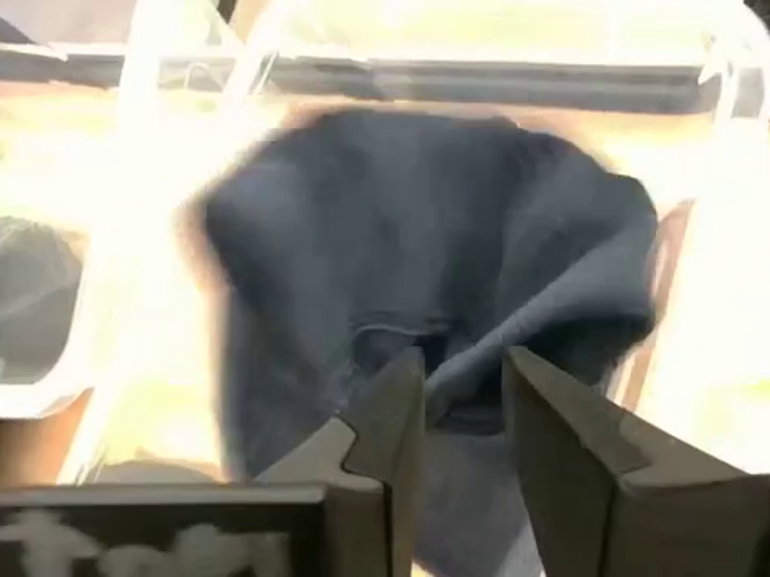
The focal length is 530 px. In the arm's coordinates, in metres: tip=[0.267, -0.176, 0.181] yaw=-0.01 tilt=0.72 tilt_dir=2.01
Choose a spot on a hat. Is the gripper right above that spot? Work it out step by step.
Hat: pixel (425, 274)
Spot straight below the gripper: (567, 412)
Gap right in the image ≈ -0.049 m
Gap up in the image ≈ 0.057 m
Image right, in the arm's axes = (cos(yaw), sin(yaw)) = (cos(-0.01), sin(-0.01)) = (1.000, -0.010)
Image up, in the arm's axes = (-sin(yaw), cos(yaw)) = (0.010, 1.000)
Move = gap right · image right + gap up · image up = -0.049 · (1.000, -0.010) + 0.057 · (0.010, 1.000) = (-0.048, 0.057) m
Target = tip + move = (0.267, -0.176) + (-0.048, 0.057) = (0.219, -0.119) m
Length of the move = √((-0.048)² + 0.057²) = 0.075 m
Lined up (within 0.02 m)? 0.075 ≥ 0.02, so no
